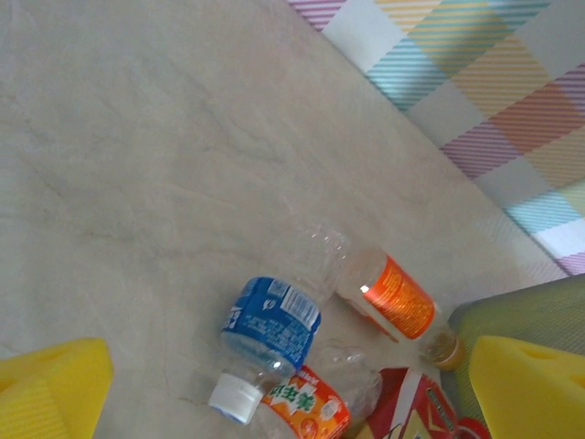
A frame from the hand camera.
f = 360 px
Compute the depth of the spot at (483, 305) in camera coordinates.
The spot at (483, 305) sits about 0.418 m away.
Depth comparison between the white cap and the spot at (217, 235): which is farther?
The spot at (217, 235), I'd say.
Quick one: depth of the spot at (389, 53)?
I'd estimate 0.494 m.
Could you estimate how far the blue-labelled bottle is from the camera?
It's roughly 0.238 m from the lens.
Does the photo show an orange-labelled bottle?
yes
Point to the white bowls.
No white bowls in view, so I can't say.
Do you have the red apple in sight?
no
